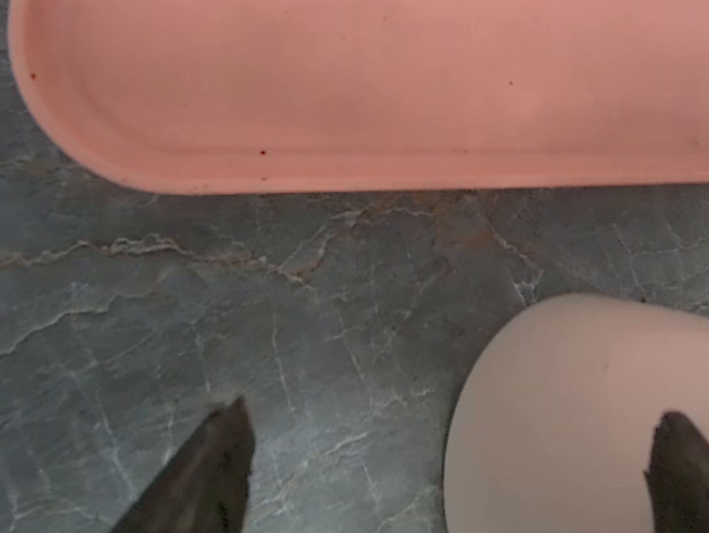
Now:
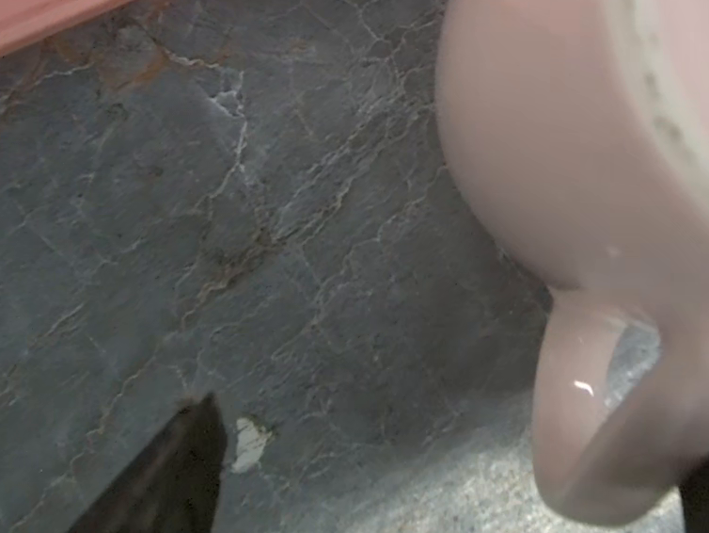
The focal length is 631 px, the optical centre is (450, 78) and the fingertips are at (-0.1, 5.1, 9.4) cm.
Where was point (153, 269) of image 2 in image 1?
[433, 420]
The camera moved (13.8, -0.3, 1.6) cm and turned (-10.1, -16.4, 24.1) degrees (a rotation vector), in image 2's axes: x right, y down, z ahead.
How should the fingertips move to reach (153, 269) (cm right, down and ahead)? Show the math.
Same point in image 1: (433, 420)
Lens distortion: small
Without the rotation = (433, 420) rotated by (10.1, 16.4, -24.1) degrees = (726, 247)
Disparity in x = 726 - 153 = 573 px
Pixels from centre = 726 - 450 = 276 px
Depth = (focal length * move right - pixels from centre * move ahead) / disparity = (631 * 13.8 - 276 * 1.6) / 573 = (8707.8 - 441.6) / 573 = 8266.2 / 573 = 14.4 cm
Right of the camera: about -6.8 cm
Down from the camera: about 4.1 cm
Offset = (right, down, depth) - fingertips = (-6.8, 4.1, 14.4) - (-0.1, 5.1, 9.4) = (-6.7, -1.0, 5.0) cm
Would the fingertips close on that exact spot? no
